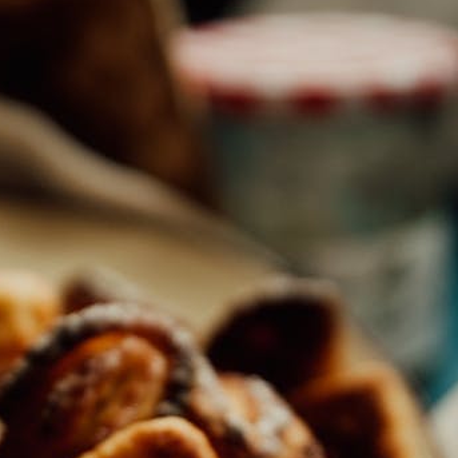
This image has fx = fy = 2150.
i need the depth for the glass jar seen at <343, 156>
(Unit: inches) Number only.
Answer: 20.7
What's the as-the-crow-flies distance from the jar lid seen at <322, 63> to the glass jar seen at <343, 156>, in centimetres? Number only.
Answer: 2.4
